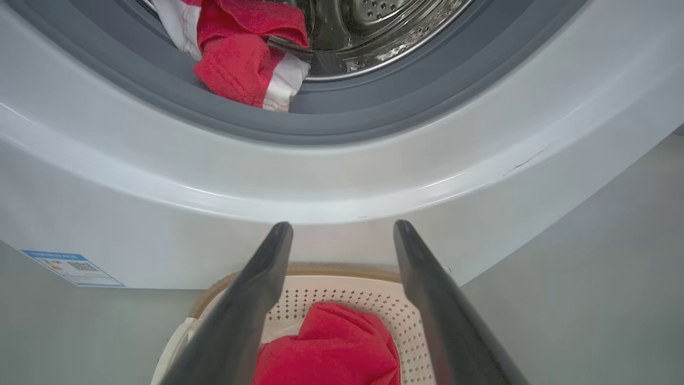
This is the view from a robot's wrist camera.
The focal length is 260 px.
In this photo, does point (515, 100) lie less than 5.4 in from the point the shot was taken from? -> no
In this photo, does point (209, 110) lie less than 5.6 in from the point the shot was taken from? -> no
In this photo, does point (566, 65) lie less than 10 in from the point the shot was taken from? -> yes
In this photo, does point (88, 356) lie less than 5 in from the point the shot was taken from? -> no
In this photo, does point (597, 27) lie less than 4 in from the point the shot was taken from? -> no
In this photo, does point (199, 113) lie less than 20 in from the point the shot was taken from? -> yes
